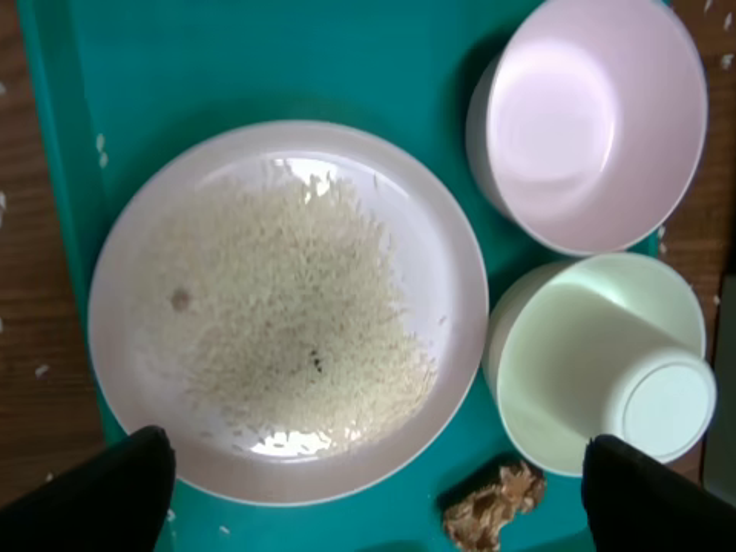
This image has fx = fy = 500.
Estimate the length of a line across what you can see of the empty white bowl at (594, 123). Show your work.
True size ≈ 11.6 cm
Edge pixels: (465, 128), (707, 128)
Size in the image = 707 - 465 = 242 px
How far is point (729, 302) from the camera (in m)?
0.322
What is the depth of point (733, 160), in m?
0.310
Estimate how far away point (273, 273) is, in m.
0.244
